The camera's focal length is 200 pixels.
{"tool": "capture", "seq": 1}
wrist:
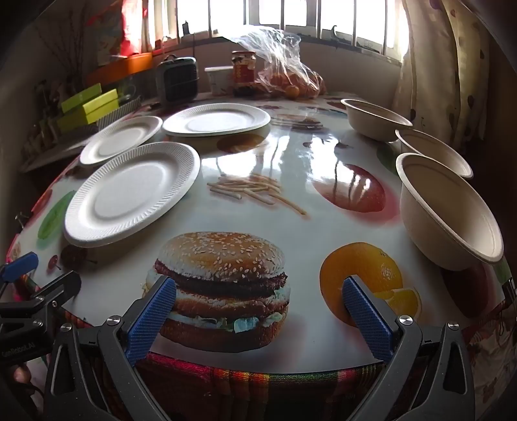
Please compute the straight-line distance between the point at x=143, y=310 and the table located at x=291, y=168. about 18.3 cm
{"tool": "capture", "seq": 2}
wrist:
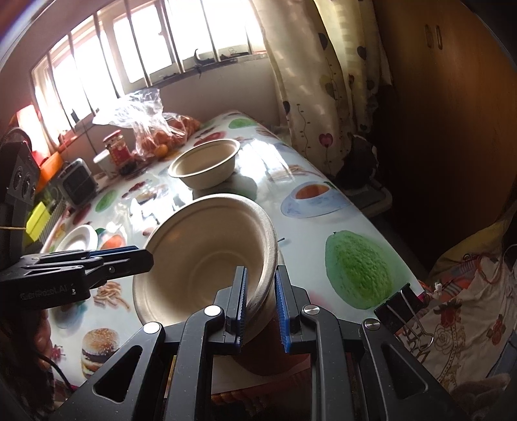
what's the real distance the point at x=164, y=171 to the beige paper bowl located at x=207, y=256 about 34.0 cm
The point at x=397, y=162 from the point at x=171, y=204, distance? about 92.7 cm
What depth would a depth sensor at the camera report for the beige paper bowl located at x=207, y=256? about 18.9 cm
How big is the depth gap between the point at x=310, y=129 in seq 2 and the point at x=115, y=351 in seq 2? about 36.9 cm
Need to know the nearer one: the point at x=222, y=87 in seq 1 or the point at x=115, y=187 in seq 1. the point at x=115, y=187 in seq 1
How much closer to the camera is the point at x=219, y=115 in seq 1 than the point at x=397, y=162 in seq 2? 40.4 cm
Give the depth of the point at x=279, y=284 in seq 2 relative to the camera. about 10.1 cm
